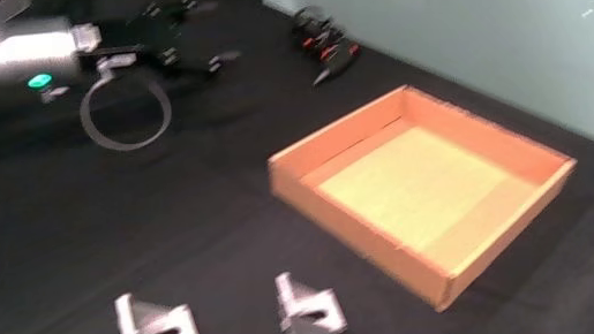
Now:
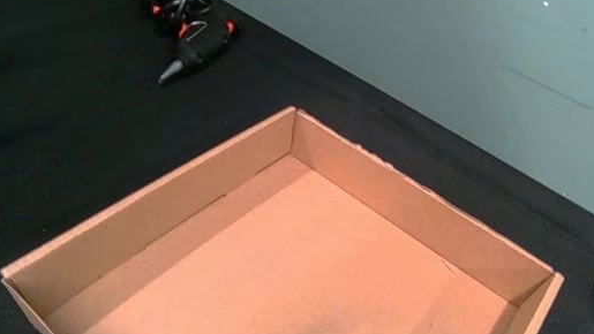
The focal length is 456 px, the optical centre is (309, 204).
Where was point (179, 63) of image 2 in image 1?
[326, 72]
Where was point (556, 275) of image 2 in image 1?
[570, 160]
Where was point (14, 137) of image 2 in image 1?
[241, 116]
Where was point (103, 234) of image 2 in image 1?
[309, 148]
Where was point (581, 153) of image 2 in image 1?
out of view
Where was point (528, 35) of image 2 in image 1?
[575, 38]
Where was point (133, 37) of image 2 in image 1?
[291, 61]
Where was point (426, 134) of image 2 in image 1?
[490, 105]
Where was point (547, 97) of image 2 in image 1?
out of view
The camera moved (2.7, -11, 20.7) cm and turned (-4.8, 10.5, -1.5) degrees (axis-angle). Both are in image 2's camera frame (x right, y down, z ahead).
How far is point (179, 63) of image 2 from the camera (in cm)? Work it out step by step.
Match in image 1: (326, 72)
Lens distortion: small
With the camera's turn undone = (326, 72) rotated by (4.8, -10.5, 1.5) degrees = (245, 27)
Disparity in x = 245 - 179 = 66 px
Pixels from centre = 245 - 309 = -64 px
Depth = (focal length × move right - pixels from centre × move ahead) / disparity = (456 × 2.7 - (-64) × 20.7) / 66 = (1231.2 - (-1324.8)) / 66 = 2556 / 66 = 38.7 cm
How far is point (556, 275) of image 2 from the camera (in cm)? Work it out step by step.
Match in image 1: (570, 160)
Lens distortion: small
With the camera's turn undone = (570, 160) rotated by (4.8, -10.5, 1.5) degrees = (472, 131)
Disparity in y = 131 - 275 = -144 px
Pixels from centre = 131 - 204 = -73 px
Depth = (focal length × move down - pixels from centre × move ahead) / disparity = (456 × (-11) - (-73) × 20.7) / (-144) = (-5016 - (-1511.1)) / (-144) = -3504.9 / (-144) = 24.3 cm
